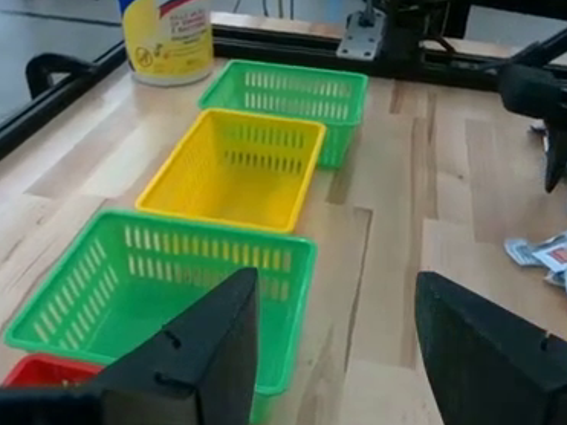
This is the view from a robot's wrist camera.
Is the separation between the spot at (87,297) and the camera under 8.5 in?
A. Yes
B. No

B. No

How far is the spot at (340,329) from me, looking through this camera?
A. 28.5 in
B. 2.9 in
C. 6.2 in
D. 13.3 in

D. 13.3 in

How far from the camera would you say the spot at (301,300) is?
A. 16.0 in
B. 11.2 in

B. 11.2 in

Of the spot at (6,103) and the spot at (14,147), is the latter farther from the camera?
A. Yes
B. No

B. No

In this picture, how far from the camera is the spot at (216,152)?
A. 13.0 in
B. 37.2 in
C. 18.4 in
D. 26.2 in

C. 18.4 in

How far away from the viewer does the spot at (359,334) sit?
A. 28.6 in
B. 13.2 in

B. 13.2 in

